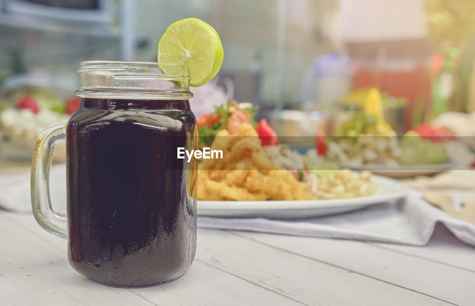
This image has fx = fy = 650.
Assess if the glass mason jar mug is at a larger distance from the camera than the white ceramic plate near (301, 207). Answer in JSON.
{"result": false}

From this vantage point, how far off is the red tomato piece near (432, 132) in centimeters? Answer in JSON.
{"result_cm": 92.4}

What's the depth to pixel (130, 124) in centimeters? Answer in JSON.
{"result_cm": 38.0}

Determine whether pixel (117, 168) is positioned farther from the camera than pixel (233, 215). Answer in JSON.
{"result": false}

Depth reading at the lime slice in centimeters? Answer in JSON.
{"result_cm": 42.4}

